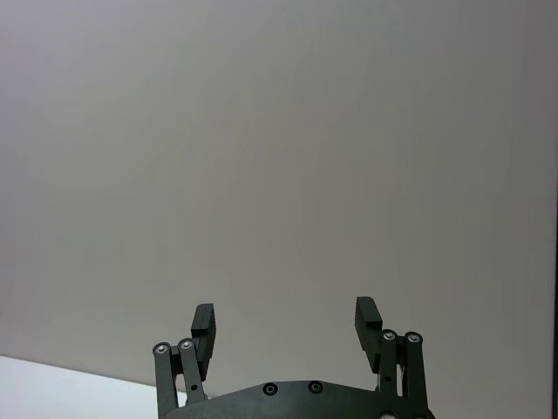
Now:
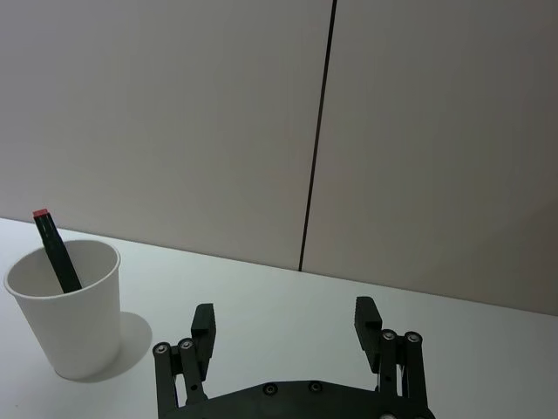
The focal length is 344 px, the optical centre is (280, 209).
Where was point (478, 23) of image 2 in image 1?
out of view
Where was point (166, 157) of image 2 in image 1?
[321, 312]
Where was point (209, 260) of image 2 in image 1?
out of view
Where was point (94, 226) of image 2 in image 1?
hidden
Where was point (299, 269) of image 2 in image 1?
out of view
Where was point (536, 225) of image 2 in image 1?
out of view
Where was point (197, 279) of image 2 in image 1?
out of view
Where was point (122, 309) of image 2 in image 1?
out of view
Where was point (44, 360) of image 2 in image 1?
out of view
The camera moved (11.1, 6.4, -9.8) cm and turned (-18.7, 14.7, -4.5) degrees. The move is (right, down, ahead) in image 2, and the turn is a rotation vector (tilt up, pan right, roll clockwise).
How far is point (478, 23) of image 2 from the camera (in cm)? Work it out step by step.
In image 1: out of view, so can't triangulate
Estimated depth: about 38.8 cm
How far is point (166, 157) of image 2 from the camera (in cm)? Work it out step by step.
In image 1: (321, 312)
Lens distortion: small
Without the rotation = (321, 312) rotated by (18.7, -14.7, 4.5) degrees = (228, 196)
Disparity in x = 228 - 166 = 62 px
Pixels from centre = 228 - 280 = -52 px
Depth = (focal length * move right - pixels from centre * move ahead) / disparity = (344 * 11.1 - (-52) * (-9.8)) / 62 = (3818.4 - 509.6) / 62 = 3308.8 / 62 = 53.4 cm
